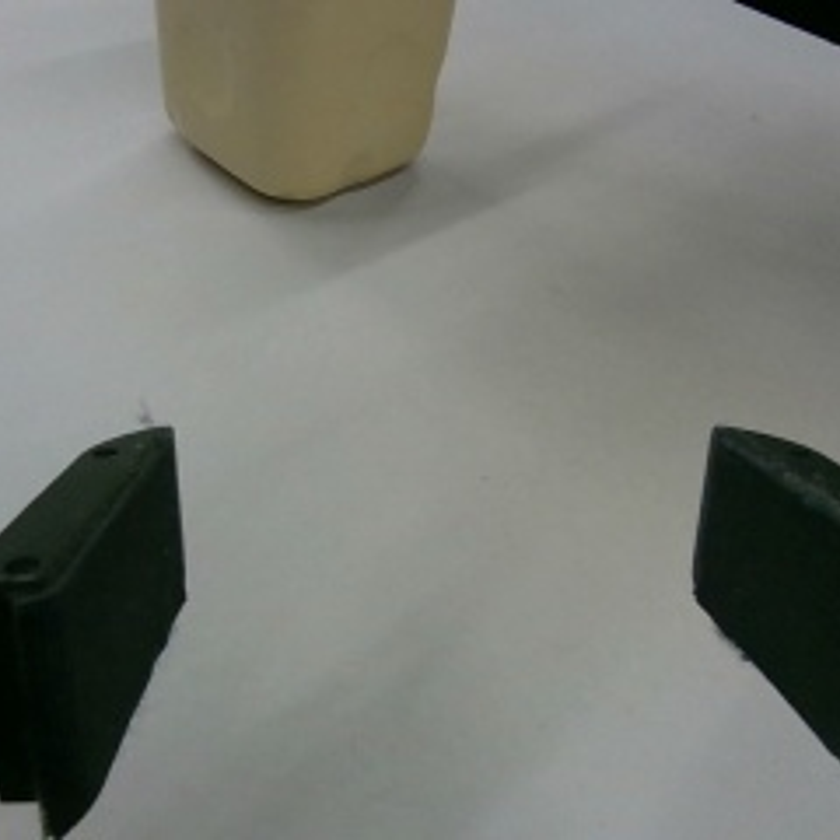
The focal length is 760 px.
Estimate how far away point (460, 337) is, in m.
0.244
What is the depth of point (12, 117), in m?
0.299
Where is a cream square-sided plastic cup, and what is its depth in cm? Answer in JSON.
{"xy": [299, 78], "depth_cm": 23.5}
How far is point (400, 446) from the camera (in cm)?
21.0
